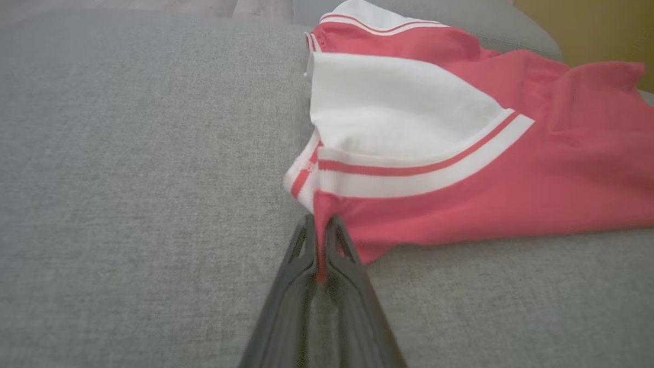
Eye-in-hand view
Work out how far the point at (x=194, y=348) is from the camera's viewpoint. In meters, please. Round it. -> 0.08
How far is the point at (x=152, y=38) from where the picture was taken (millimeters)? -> 205
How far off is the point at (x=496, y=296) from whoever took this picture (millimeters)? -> 108
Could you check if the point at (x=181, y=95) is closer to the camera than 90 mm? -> No.
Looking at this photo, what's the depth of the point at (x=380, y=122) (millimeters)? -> 145
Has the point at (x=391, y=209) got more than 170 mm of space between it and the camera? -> No.
